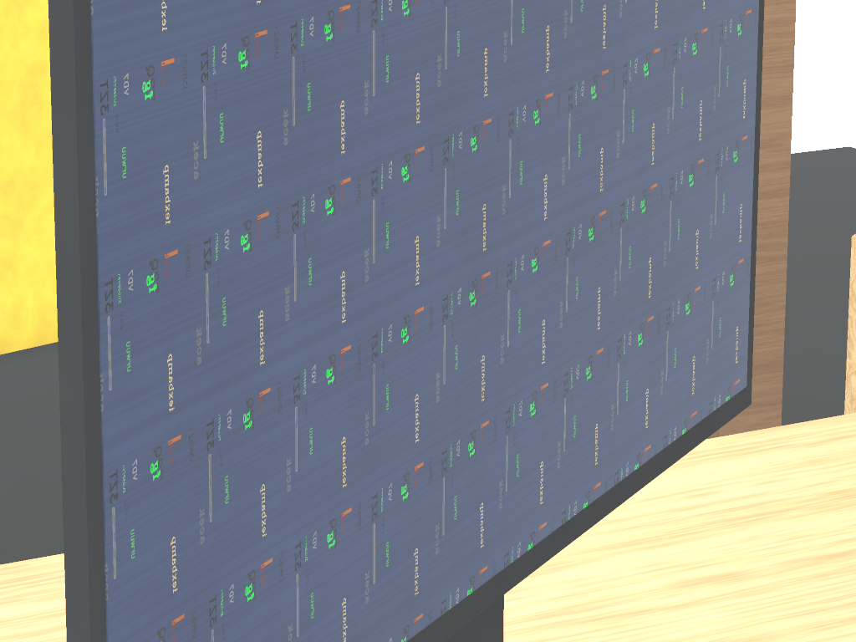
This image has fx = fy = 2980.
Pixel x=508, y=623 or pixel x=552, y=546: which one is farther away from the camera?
pixel x=508, y=623
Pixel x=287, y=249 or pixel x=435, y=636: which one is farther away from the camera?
pixel x=435, y=636
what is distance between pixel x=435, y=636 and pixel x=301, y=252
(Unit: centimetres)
19.6
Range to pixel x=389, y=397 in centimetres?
102.6
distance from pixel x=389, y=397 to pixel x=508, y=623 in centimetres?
49.7
